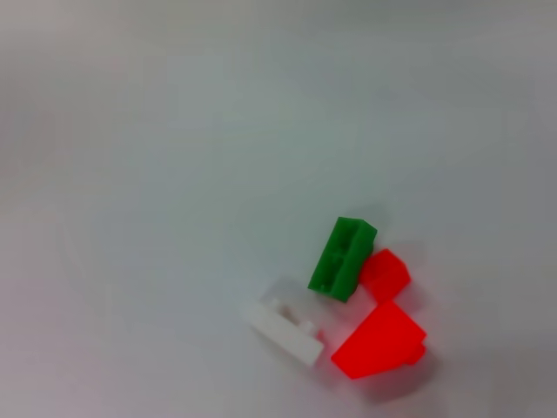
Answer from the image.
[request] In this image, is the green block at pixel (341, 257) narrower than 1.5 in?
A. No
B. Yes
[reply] B
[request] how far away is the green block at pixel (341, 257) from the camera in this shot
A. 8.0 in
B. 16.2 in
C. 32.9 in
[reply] A
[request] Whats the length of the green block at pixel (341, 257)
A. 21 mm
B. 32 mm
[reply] B
